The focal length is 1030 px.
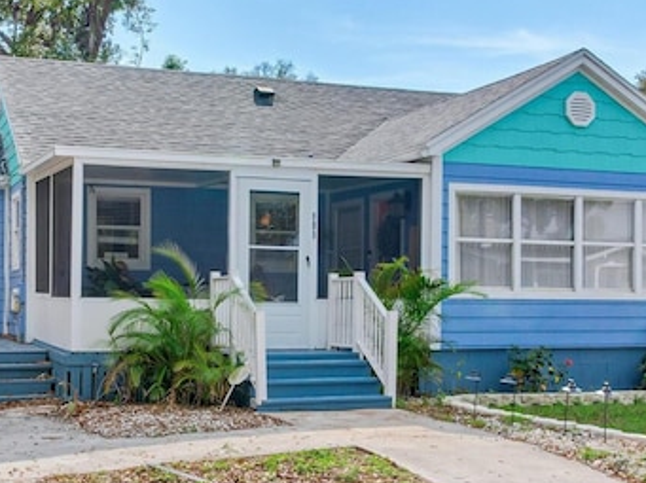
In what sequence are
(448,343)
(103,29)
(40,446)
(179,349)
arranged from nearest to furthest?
(40,446), (179,349), (448,343), (103,29)

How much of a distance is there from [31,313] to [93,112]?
304cm

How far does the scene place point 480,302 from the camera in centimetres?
1363

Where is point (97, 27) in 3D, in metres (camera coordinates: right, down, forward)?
(-6.98, -6.64, 31.42)

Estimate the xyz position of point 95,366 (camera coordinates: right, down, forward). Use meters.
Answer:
(-2.62, 1.45, 11.69)

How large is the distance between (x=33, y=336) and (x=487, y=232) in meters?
6.40

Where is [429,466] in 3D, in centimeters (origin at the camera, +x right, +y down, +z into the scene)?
(82, 177, 816)

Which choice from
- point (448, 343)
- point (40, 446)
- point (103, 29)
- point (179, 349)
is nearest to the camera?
point (40, 446)

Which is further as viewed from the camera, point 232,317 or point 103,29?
point 103,29

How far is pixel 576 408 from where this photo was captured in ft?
40.3

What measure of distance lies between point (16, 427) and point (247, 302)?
2785 millimetres

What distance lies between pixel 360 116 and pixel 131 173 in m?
5.60

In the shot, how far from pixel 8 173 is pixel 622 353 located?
948 cm

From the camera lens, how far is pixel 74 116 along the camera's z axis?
1439 cm

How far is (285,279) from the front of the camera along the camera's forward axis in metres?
13.1

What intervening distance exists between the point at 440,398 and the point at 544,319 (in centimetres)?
235

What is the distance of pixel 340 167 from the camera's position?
13.1 meters

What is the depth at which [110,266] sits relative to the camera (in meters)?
12.4

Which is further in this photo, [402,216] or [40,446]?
[402,216]

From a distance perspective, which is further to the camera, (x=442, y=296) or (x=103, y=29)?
(x=103, y=29)

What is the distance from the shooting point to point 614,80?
14184 millimetres

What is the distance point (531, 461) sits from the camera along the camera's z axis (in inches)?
341

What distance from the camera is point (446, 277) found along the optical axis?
529 inches
